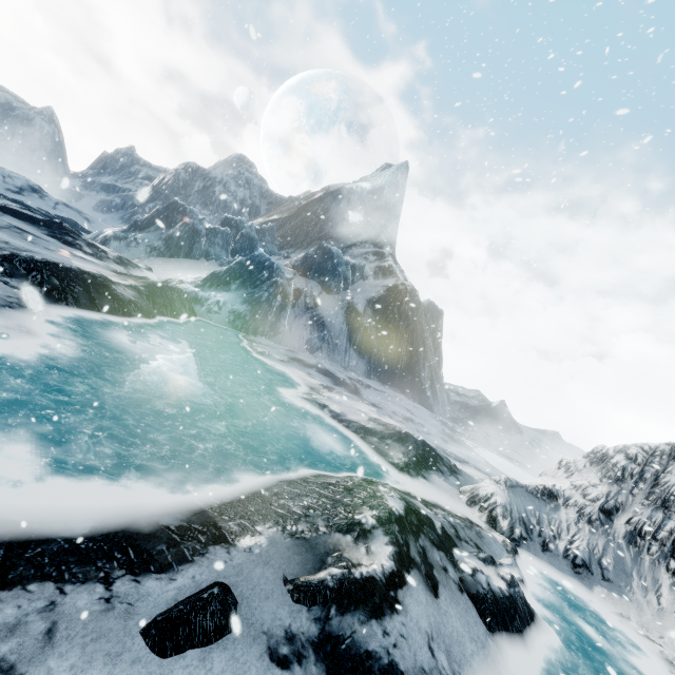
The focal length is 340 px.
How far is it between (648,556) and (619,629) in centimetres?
306

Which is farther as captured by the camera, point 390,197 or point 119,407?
point 390,197

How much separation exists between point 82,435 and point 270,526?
11.4ft

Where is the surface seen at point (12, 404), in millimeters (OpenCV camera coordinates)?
(-5137, 1057, 5328)

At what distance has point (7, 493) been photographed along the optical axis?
3.76 meters

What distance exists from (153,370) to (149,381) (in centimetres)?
90

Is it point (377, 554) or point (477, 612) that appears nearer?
point (377, 554)

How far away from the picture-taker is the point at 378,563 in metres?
4.48

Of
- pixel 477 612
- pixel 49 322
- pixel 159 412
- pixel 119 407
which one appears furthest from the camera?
pixel 49 322

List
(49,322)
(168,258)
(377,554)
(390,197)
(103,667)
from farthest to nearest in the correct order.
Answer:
1. (390,197)
2. (168,258)
3. (49,322)
4. (377,554)
5. (103,667)

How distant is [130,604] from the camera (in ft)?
9.31

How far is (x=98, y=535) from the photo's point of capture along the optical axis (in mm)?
3500

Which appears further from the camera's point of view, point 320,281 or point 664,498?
point 320,281

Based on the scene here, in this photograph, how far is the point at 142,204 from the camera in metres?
71.3

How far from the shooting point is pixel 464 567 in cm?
567

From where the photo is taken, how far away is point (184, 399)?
28.2ft

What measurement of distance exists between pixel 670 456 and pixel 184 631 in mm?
14793

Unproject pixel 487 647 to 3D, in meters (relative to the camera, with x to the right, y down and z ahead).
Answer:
(2.07, 4.27, 4.65)

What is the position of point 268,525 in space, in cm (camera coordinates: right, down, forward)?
(-92, 250, 448)

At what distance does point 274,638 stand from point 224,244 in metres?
39.3

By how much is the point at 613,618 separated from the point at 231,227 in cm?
4339

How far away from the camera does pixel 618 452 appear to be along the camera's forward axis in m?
11.8

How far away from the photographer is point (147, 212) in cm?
6875
